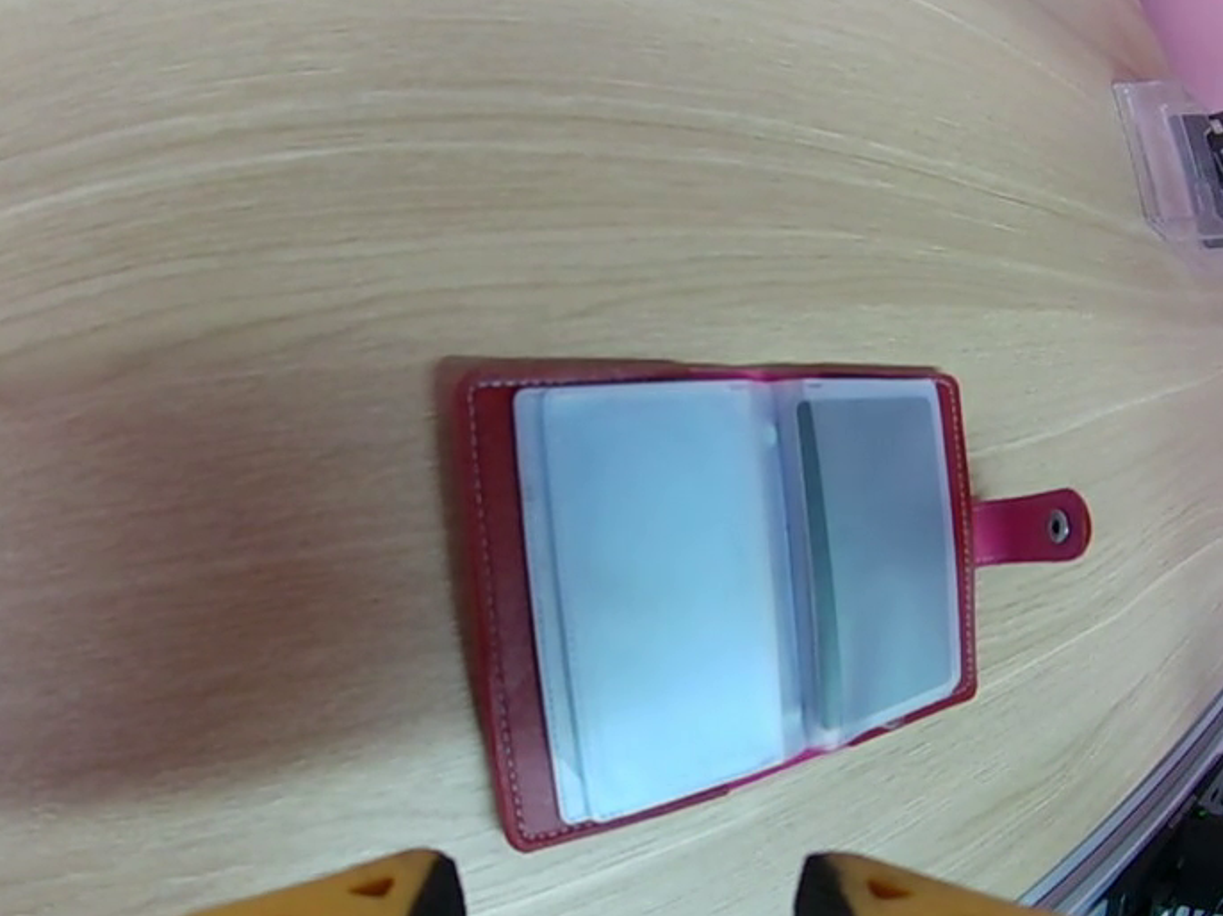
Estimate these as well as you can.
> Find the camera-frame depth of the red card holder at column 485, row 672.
154 millimetres
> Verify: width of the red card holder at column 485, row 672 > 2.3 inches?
yes
